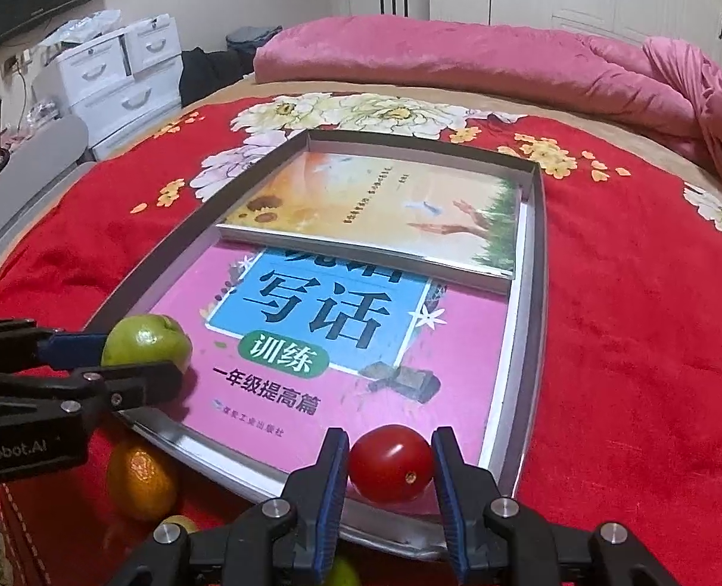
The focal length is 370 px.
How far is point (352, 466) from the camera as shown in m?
0.105

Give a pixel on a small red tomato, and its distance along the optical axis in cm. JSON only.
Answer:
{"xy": [391, 463], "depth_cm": 9.9}

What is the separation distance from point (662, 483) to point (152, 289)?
31.2 cm

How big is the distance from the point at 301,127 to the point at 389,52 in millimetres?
348

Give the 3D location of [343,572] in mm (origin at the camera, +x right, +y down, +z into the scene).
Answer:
(-8, 90, 94)

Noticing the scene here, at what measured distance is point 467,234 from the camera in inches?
9.12

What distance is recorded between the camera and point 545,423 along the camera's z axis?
14.2 cm

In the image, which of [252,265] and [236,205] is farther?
[236,205]

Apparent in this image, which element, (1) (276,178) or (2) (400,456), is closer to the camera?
(2) (400,456)

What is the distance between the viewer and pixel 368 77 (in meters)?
0.618

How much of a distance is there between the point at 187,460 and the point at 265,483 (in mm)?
37

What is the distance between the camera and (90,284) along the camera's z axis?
267 millimetres

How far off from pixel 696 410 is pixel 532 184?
0.697ft

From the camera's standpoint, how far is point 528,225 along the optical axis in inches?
9.29

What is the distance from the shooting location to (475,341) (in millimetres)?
181

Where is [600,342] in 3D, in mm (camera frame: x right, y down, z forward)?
(131, 24, 168)

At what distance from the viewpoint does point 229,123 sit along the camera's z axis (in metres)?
0.448

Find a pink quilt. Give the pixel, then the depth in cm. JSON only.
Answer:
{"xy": [515, 65], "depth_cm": 51.7}

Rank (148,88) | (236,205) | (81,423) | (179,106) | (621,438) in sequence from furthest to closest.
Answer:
(179,106), (148,88), (236,205), (621,438), (81,423)
